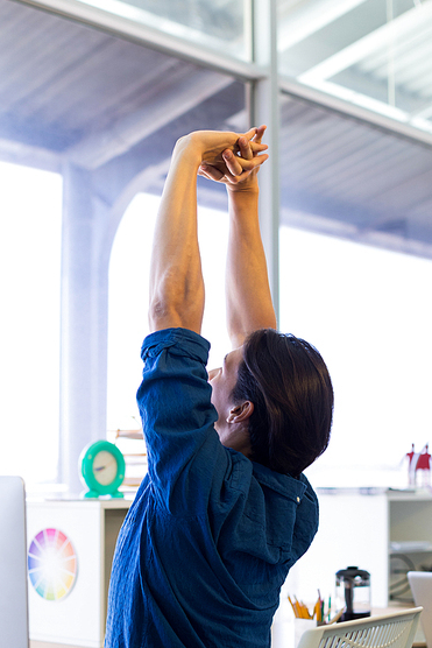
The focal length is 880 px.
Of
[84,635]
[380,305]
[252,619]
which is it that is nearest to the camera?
[252,619]

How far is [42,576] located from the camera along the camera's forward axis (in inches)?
103

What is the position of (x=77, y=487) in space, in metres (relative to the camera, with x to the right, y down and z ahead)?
(-0.49, 0.58, 3.09)

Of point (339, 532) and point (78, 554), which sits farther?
point (339, 532)

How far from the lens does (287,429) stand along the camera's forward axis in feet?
3.83

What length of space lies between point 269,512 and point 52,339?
2003mm

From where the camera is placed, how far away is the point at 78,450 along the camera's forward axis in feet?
10.3

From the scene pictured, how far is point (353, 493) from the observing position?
370 cm

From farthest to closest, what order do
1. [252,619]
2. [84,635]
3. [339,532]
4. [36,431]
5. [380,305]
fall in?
1. [380,305]
2. [339,532]
3. [36,431]
4. [84,635]
5. [252,619]

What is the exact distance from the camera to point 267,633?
49.3 inches

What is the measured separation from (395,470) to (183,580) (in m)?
3.46

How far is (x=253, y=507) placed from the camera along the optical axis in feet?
3.76

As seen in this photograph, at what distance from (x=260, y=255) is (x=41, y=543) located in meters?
1.44

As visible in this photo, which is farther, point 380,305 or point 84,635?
point 380,305

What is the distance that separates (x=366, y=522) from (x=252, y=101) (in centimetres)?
188

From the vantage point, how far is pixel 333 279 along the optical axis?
4278 mm

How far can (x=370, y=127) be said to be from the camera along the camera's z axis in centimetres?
464

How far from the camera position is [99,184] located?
3282 millimetres

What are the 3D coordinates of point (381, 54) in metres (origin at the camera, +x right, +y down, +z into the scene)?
(0.86, -1.41, 4.59)

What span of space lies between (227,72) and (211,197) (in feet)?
1.89

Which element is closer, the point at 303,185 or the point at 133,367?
the point at 133,367

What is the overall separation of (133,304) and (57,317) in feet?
1.18

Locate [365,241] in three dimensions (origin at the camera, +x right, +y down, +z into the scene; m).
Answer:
(0.77, -0.43, 4.58)
